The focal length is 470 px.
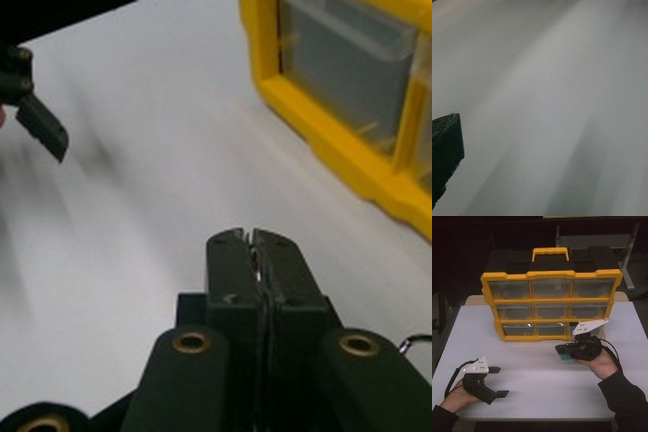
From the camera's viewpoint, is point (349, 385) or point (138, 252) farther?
point (138, 252)

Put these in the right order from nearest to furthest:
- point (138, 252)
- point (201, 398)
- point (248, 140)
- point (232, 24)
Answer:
1. point (201, 398)
2. point (138, 252)
3. point (248, 140)
4. point (232, 24)

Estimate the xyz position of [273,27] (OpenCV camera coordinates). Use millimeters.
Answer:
(37, -121, 303)

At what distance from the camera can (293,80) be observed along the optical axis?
31.7 cm

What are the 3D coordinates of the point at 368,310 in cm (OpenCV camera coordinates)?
(7.6, 4.7, 23.3)

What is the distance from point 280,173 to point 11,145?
0.698 ft

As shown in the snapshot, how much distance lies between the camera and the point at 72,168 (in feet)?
1.098

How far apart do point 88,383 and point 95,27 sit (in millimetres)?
369

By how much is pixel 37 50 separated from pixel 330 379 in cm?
47.3

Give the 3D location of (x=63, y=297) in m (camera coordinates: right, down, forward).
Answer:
(-0.087, 0.047, 0.263)

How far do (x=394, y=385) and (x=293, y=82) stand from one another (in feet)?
0.921

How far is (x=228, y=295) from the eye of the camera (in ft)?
0.268

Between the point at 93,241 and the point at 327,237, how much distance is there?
0.460 ft

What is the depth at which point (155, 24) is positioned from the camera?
1.486 feet

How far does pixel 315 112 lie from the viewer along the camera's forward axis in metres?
0.298

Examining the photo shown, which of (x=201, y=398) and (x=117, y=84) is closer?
(x=201, y=398)

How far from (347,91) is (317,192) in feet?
0.199

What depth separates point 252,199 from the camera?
0.958 ft

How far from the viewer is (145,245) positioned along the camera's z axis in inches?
11.01

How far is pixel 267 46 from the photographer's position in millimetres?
312

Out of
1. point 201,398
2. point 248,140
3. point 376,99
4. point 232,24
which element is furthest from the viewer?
point 232,24

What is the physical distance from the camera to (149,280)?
0.263m

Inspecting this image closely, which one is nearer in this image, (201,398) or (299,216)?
(201,398)
